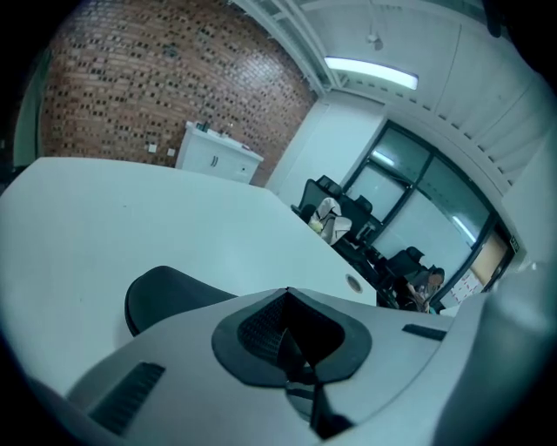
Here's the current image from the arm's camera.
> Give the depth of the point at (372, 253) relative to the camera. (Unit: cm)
About 189 cm.
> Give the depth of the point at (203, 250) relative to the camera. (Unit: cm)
About 18 cm.
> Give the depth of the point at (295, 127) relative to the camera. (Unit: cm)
About 226 cm.
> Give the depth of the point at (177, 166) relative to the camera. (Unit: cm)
About 129 cm.
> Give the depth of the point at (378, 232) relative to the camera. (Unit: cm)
About 185 cm.
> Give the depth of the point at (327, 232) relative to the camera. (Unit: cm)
About 122 cm.
